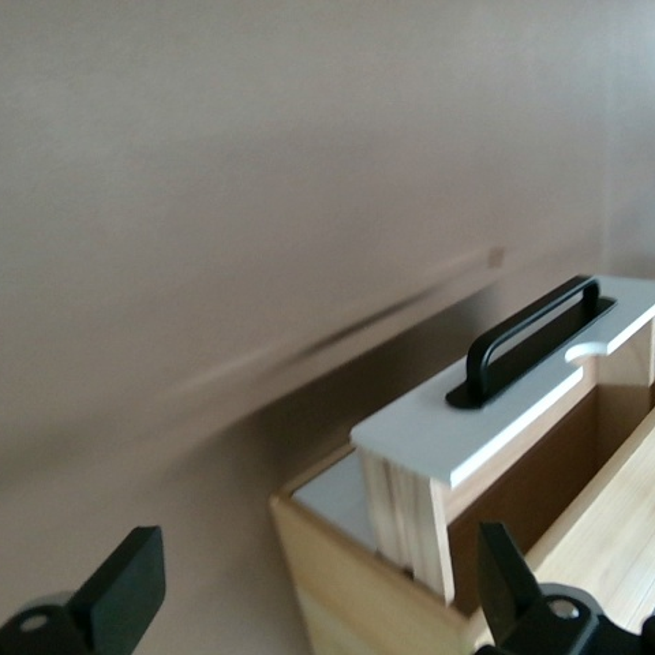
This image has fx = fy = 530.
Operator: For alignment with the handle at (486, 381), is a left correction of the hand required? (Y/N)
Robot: N
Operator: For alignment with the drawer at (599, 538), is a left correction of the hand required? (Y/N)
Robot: N
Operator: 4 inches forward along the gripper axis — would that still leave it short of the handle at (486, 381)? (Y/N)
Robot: Y
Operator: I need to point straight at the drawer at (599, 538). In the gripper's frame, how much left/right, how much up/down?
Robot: right: 193 millimetres / down: 112 millimetres
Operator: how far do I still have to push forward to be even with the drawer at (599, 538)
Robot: 223 millimetres
